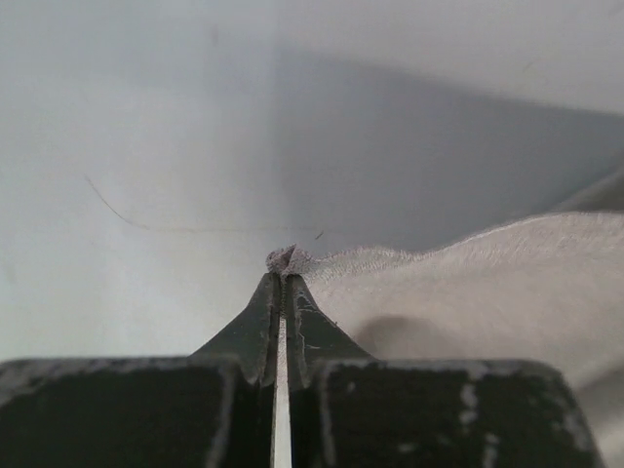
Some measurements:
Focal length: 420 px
<question>What's the camera's distance to the surface at (313, 209)? Measure in cm. Number only.</question>
<answer>25</answer>
<question>How far off is the surface at (416, 199) from whoever took this picture? Measure in cm. Number only.</question>
<answer>26</answer>
<question>What distance separates the surface at (388, 156) from the camera? Measure in cm. Number only.</question>
<answer>25</answer>
<question>Work out how far the surface at (580, 69) is from the surface at (416, 199). Measure in cm. Number only.</question>
<answer>12</answer>
<question>what is distance of the surface at (30, 193) to the camera
Measure in cm. Number only.</question>
<answer>23</answer>
<question>What depth would a depth sensor at the camera report for the surface at (122, 213)? Measure in cm. Number only.</question>
<answer>24</answer>
<question>how far between the surface at (122, 213) and the surface at (30, 193)
Measure in cm. Number only.</question>
<answer>5</answer>
<question>how far away is the surface at (580, 69) from the camera in this shot
Measure in cm. Number only.</question>
<answer>25</answer>
